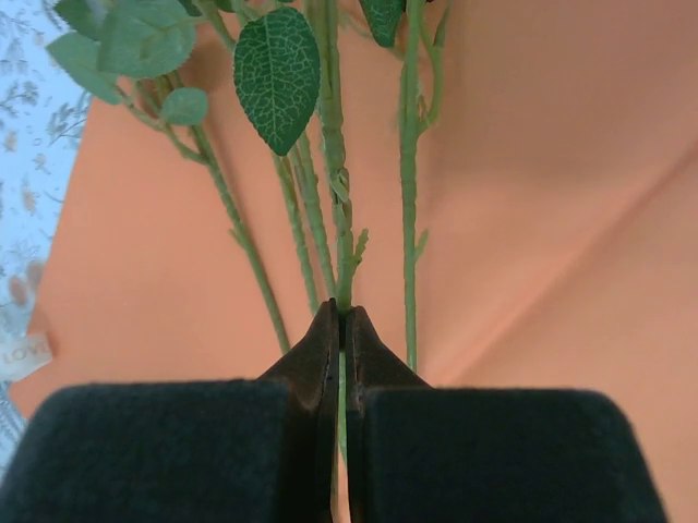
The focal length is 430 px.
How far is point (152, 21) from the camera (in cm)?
16.9
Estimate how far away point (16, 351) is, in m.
0.349
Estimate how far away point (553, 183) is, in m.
0.169
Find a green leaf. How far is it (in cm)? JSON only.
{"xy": [277, 55], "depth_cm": 11.8}
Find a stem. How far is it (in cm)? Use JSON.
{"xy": [281, 163], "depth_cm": 21.4}
